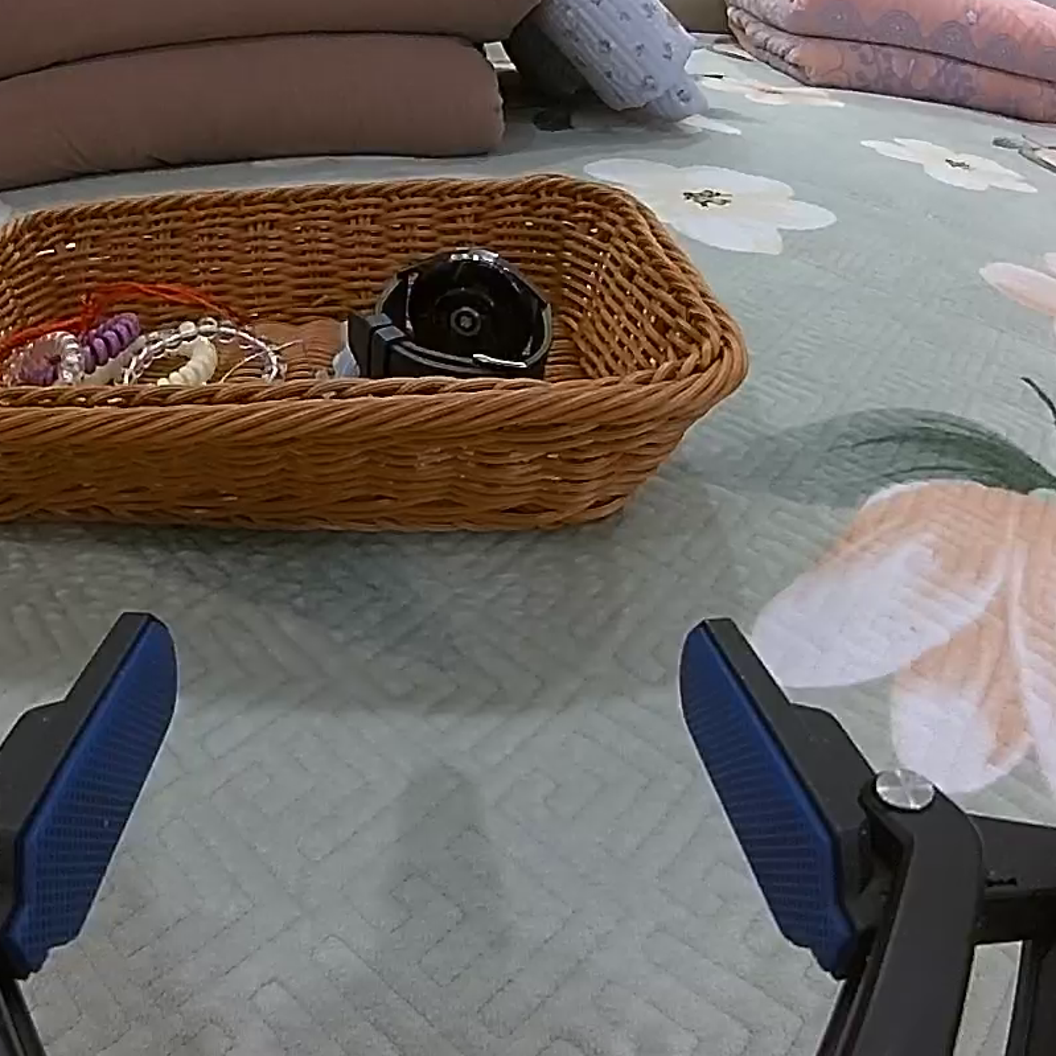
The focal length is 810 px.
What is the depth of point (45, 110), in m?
0.623
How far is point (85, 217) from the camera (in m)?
0.357
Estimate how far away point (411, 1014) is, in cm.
12.5
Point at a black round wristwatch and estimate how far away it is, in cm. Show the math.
Position in the image: (463, 324)
Edges: (352, 313), (551, 314)
Size in the image = √((551 − 352)² + (314 − 313)²) = 199 px
Real size ≈ 6.7 cm
Distance from the camera = focal length × real size / size in the image = 810 × 6.7 / 199 = 27.3 cm
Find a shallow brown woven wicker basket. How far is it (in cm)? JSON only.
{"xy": [291, 447], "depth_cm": 20.9}
